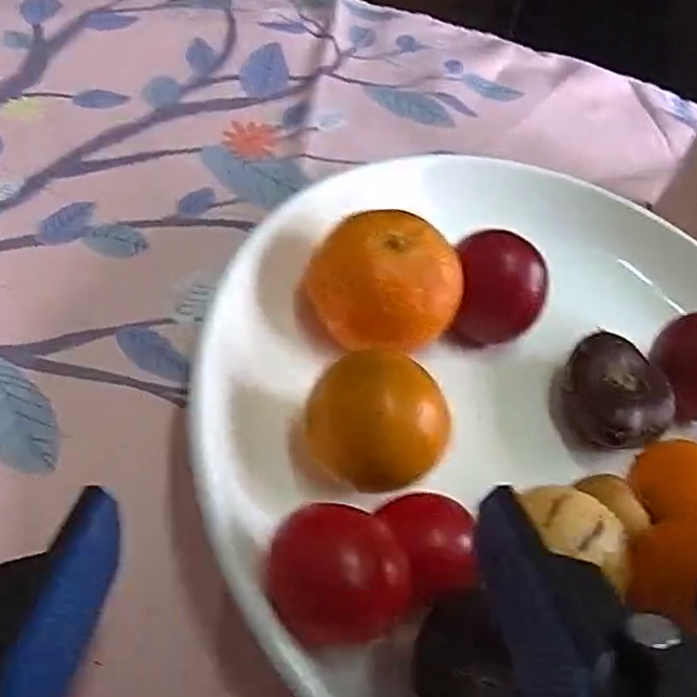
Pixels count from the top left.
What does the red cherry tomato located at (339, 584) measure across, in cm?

Probably around 2.9cm.

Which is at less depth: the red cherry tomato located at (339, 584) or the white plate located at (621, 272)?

Closer: the red cherry tomato

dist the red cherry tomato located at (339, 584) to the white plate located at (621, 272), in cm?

About 20.9cm.

